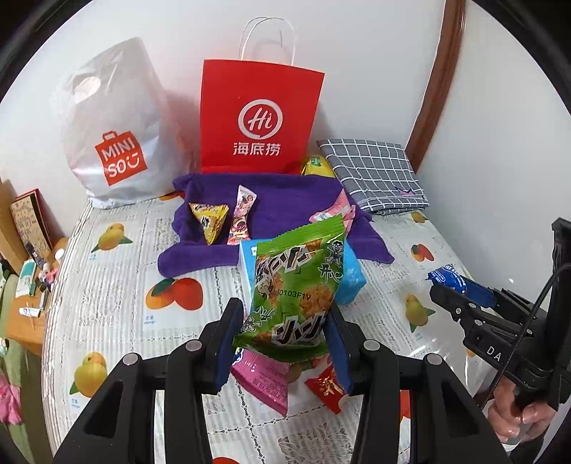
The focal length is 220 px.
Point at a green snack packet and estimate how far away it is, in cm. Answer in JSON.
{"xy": [298, 273], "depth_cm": 10.3}
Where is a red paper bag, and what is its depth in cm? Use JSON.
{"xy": [258, 108], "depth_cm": 34.1}
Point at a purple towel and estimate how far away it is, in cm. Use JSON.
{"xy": [286, 202], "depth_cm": 44.1}
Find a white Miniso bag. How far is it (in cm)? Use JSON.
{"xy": [120, 132], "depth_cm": 24.9}
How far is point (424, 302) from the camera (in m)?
0.328
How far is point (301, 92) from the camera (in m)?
0.336
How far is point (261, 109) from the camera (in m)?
0.344
